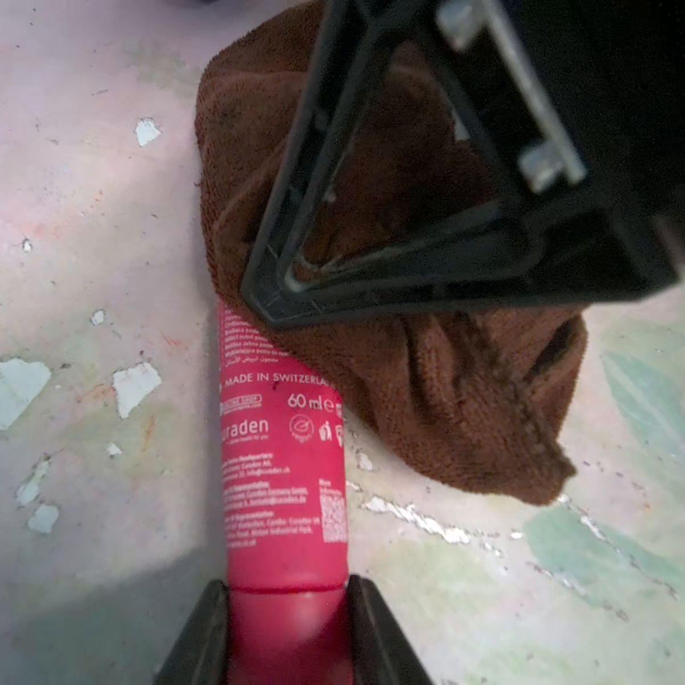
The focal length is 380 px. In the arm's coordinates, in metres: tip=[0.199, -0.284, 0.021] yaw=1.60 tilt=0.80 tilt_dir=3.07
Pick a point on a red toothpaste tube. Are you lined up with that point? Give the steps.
Red toothpaste tube: at (285, 462)
Going straight down, the gripper lands at: (290, 582)
Gap right in the image ~ -0.002 m
Gap up in the image ~ 0.026 m
Image right, in the arm's axes = (cos(yaw), sin(yaw)) = (cos(1.60), sin(1.60)) = (-0.029, 1.000)
Image up, in the arm's axes = (-sin(yaw), cos(yaw)) = (-1.000, -0.029)
Move = gap right * image right + gap up * image up = -0.002 * (-0.029, 1.000) + 0.026 * (-1.000, -0.029) = (-0.026, -0.003) m
Target = tip + move = (0.199, -0.284) + (-0.026, -0.003) = (0.173, -0.287) m
Distance to move = sqrt((-0.026)**2 + (-0.003)**2) = 0.026 m
Lined up (within 0.02 m)? 0.026 >= 0.02, so no
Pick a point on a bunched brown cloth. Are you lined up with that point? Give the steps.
Bunched brown cloth: at (465, 392)
Going straight down, the gripper lands at: (290, 582)
Gap right in the image ~ 0.034 m
Gap up in the image ~ 0.038 m
Image right, in the arm's axes = (cos(yaw), sin(yaw)) = (cos(1.60), sin(1.60)) = (-0.029, 1.000)
Image up, in the arm's axes = (-sin(yaw), cos(yaw)) = (-1.000, -0.029)
Move = gap right * image right + gap up * image up = 0.034 * (-0.029, 1.000) + 0.038 * (-1.000, -0.029) = (-0.039, 0.033) m
Target = tip + move = (0.199, -0.284) + (-0.039, 0.033) = (0.160, -0.251) m
Distance to move = sqrt((-0.039)**2 + 0.033**2) = 0.051 m
Lined up (within 0.02 m)? 0.051 >= 0.02, so no
